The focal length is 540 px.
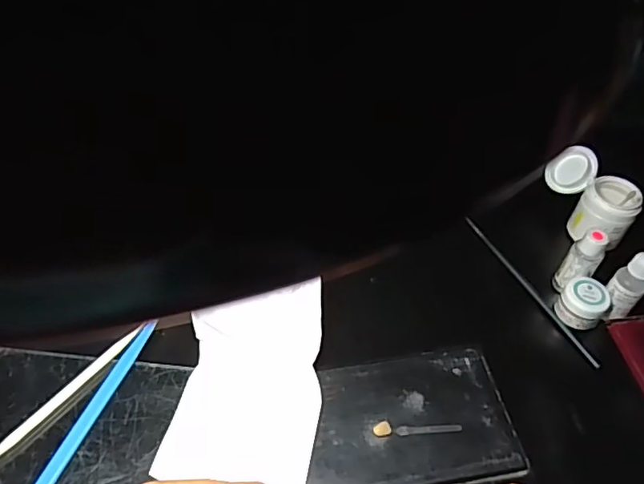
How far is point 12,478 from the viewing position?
31.5 centimetres

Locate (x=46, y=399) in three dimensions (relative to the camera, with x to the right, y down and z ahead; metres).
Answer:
(-0.178, 0.102, 0.346)

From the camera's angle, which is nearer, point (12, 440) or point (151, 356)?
point (12, 440)

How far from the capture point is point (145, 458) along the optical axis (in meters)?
0.33

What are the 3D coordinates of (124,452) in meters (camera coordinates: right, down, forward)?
(-0.122, 0.129, 0.330)

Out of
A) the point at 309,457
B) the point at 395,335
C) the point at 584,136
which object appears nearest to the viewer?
the point at 309,457

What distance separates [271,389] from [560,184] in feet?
1.01

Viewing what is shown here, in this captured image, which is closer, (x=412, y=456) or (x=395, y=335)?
(x=412, y=456)

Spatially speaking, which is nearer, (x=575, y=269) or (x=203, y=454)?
(x=203, y=454)

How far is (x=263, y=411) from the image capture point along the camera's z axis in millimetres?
340

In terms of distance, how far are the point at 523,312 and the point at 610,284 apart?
65mm

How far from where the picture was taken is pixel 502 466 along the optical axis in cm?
32.4

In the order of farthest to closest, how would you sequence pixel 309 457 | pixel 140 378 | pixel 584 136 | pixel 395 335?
1. pixel 584 136
2. pixel 395 335
3. pixel 140 378
4. pixel 309 457

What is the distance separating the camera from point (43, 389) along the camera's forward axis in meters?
0.35

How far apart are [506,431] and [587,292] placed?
129 millimetres

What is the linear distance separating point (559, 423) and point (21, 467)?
341 mm

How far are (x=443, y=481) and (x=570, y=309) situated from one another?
16.7cm

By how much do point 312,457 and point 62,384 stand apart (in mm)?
173

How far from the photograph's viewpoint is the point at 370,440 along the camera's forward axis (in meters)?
0.33

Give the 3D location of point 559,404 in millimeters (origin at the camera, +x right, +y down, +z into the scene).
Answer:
(165, 112, 372)

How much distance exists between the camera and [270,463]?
319 mm

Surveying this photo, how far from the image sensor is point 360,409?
0.34 meters

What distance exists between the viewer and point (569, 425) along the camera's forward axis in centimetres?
35.9
